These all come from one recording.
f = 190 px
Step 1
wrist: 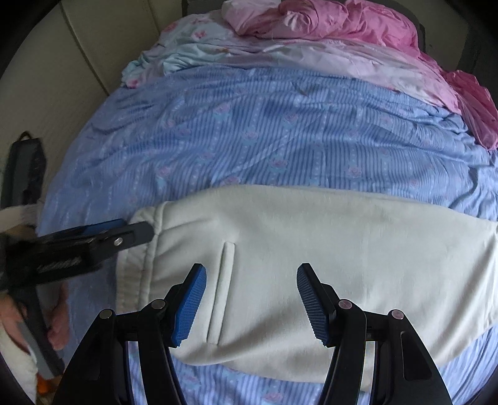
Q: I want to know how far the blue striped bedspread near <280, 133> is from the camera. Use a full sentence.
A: The scene depth at the blue striped bedspread near <280, 133> is 26.6 cm.
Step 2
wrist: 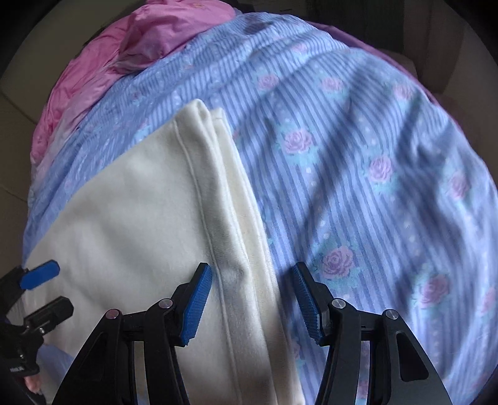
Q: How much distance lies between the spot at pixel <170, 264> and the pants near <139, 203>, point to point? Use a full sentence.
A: Measured point to point, the spot at pixel <170, 264> and the pants near <139, 203> are 5.7 cm apart.
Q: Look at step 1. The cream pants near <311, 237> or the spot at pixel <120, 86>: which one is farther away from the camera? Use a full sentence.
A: Between the cream pants near <311, 237> and the spot at pixel <120, 86>, the greater distance from the camera belongs to the spot at pixel <120, 86>.
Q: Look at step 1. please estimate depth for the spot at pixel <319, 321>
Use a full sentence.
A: The spot at pixel <319, 321> lies at roughly 7.6 cm from the camera.
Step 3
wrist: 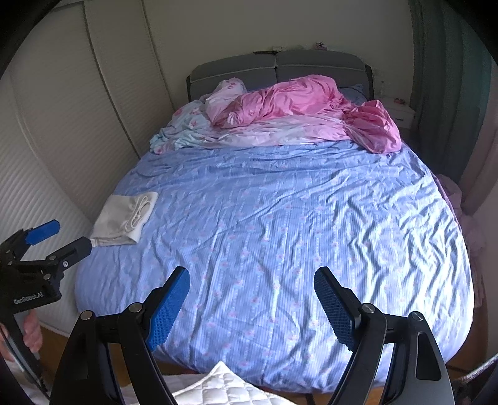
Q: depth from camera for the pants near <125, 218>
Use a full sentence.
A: The z-distance from the camera to the pants near <125, 218> is 64.3 cm.
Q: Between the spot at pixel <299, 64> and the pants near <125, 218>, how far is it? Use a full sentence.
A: As the crow flies, the pants near <125, 218> to the spot at pixel <299, 64> is 180.7 cm.
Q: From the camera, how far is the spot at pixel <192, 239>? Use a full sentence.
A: The picture puts the spot at pixel <192, 239> at a depth of 59.2 cm.
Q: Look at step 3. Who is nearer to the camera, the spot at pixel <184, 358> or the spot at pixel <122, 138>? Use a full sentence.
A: Of the two, the spot at pixel <184, 358> and the spot at pixel <122, 138>, the one nearest the camera is the spot at pixel <184, 358>.
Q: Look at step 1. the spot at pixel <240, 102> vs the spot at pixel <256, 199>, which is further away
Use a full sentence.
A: Given the spot at pixel <240, 102> and the spot at pixel <256, 199>, the farther one from the lens is the spot at pixel <240, 102>.
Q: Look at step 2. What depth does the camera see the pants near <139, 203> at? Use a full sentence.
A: The camera is separated from the pants near <139, 203> by 13.4 cm.
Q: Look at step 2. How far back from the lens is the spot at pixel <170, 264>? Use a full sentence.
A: As far as I can tell, the spot at pixel <170, 264> is 11.6 cm from the camera.
